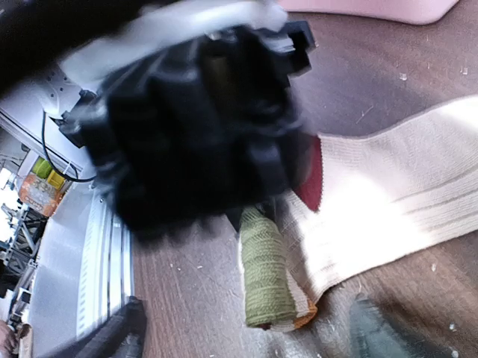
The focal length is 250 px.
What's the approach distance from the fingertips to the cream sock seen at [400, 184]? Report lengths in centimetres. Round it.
4 centimetres
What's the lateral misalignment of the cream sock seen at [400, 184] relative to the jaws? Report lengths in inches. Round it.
3 inches to the right
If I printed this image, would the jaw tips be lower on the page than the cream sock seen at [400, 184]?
yes
